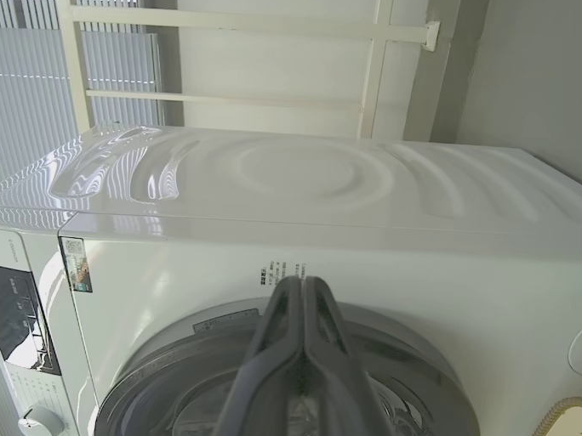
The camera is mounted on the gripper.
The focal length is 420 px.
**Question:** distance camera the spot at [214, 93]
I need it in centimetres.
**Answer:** Around 129.8 cm

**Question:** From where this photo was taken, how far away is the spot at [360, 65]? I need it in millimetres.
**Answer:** Around 1264 mm

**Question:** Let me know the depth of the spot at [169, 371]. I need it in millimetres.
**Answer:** Around 426 mm

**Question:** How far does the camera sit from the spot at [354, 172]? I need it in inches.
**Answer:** Around 24.8 in

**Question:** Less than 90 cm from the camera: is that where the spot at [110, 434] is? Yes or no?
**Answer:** Yes

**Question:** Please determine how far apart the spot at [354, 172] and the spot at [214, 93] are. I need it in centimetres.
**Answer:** Around 80.4 cm

